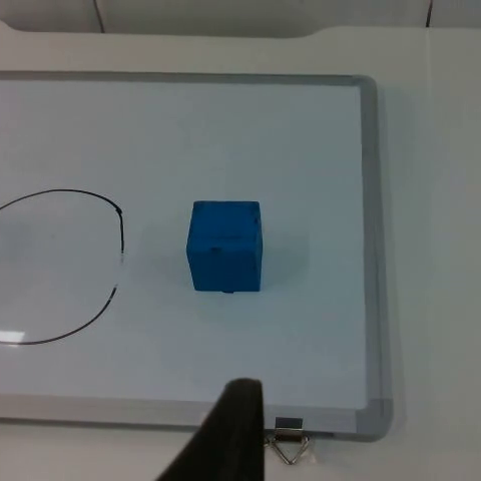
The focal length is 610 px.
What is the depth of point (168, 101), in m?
0.622
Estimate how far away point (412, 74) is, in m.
0.646
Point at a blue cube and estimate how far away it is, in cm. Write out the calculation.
Position in the image: (225, 245)
Edge pixels: (223, 292), (225, 201)
Apparent size = √((225 − 223)² + (292 − 201)²) = 91 px
Actual size ≈ 6.8 cm
Distance = focal length × actual size / apparent size = 610 × 6.8 / 91 = 45.6 cm
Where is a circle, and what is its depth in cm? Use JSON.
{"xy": [49, 266], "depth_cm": 48.9}
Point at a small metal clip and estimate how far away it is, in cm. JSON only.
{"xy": [290, 441], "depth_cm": 39.3}
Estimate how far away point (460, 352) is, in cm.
43.1
